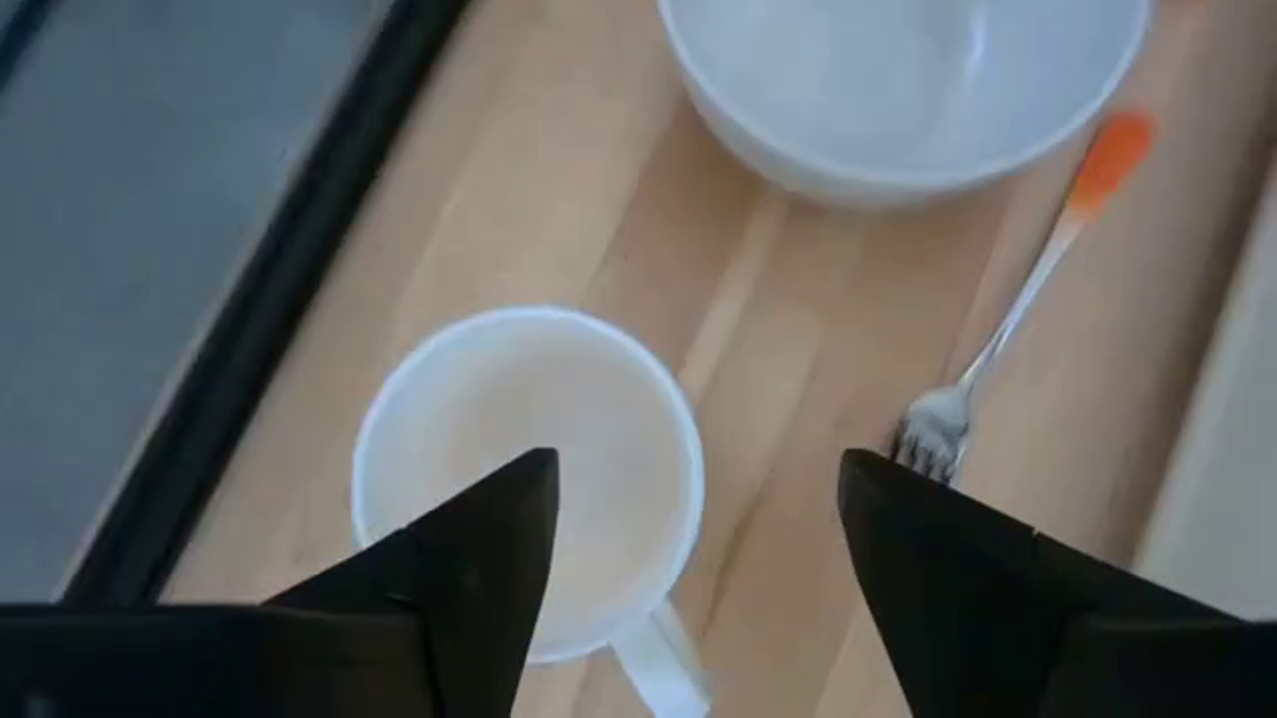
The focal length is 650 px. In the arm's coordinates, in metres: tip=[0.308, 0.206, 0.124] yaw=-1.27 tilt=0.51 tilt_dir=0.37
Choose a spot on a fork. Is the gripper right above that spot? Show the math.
Fork: at (928, 447)
Spot straight below the gripper: (687, 475)
Offset right in the image: about 0.089 m
Offset up in the image: about 0.010 m
Image right, in the arm's axes = (cos(yaw), sin(yaw)) = (cos(-1.27), sin(-1.27)) = (0.296, -0.955)
Image up, in the arm's axes = (-sin(yaw), cos(yaw)) = (0.955, 0.296)
Move = offset right * image right + offset up * image up = 0.089 * (0.296, -0.955) + 0.010 * (0.955, 0.296) = (0.036, -0.082) m
Goal = tip + move = (0.308, 0.206) + (0.036, -0.082) = (0.344, 0.124) m
Distance to move = sqrt(0.036^2 + (-0.082)^2) = 0.090 m
Lined up (within 0.02 m)? 0.090 >= 0.02, so no
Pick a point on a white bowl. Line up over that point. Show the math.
White bowl: at (884, 100)
Spot straight below the gripper: (687, 475)
Offset right in the image: about 0.082 m
Offset up in the image: about 0.148 m
Image right, in the arm's axes = (cos(yaw), sin(yaw)) = (cos(-1.27), sin(-1.27)) = (0.296, -0.955)
Image up, in the arm's axes = (-sin(yaw), cos(yaw)) = (0.955, 0.296)
Move = offset right * image right + offset up * image up = 0.082 * (0.296, -0.955) + 0.148 * (0.955, 0.296) = (0.166, -0.035) m
Goal = tip + move = (0.308, 0.206) + (0.166, -0.035) = (0.474, 0.171) m
Distance to move = sqrt(0.166^2 + (-0.035)^2) = 0.170 m
Lined up to begin with (within 0.02 m)? 0.170 >= 0.02, so no
